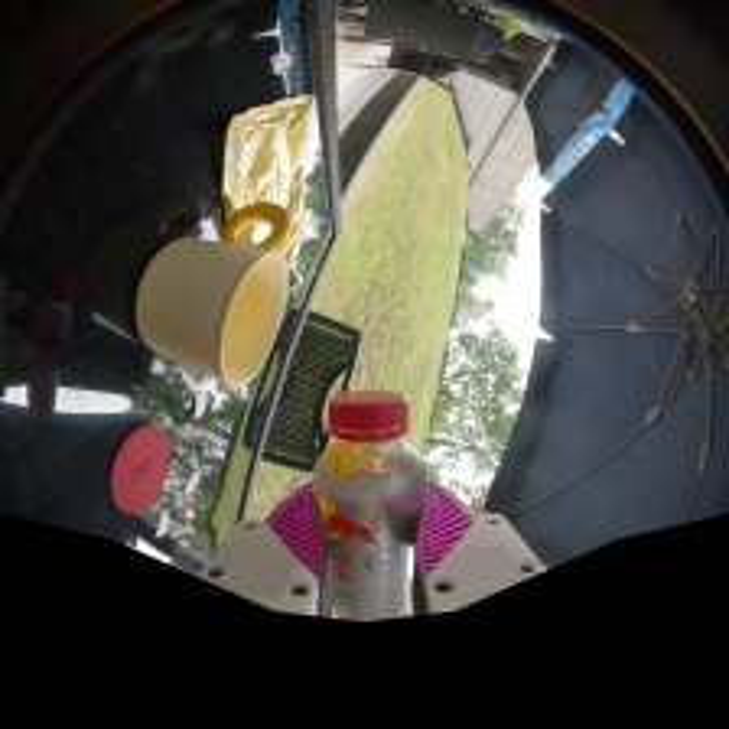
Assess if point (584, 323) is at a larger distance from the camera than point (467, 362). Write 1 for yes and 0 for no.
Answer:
0
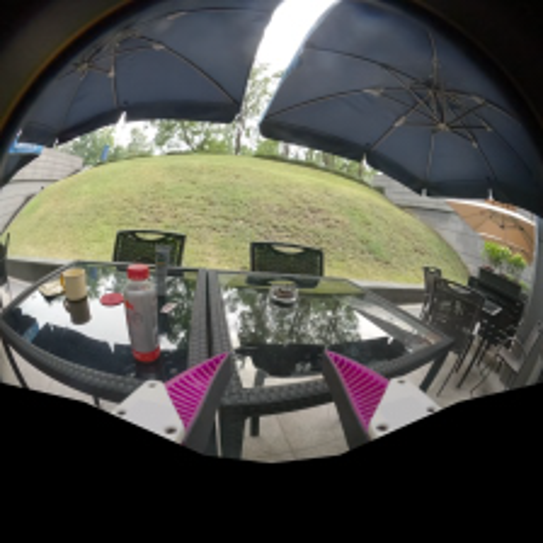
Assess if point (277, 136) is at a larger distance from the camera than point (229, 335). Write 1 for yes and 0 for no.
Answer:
1
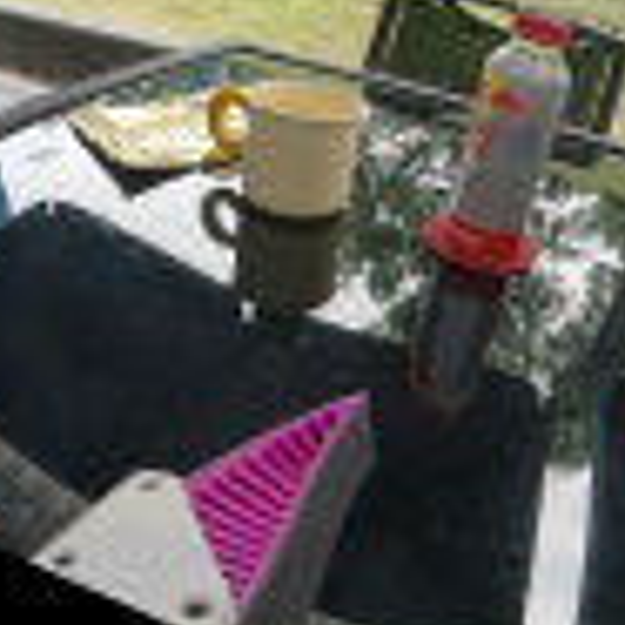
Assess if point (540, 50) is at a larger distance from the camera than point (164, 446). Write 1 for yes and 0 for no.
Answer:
1
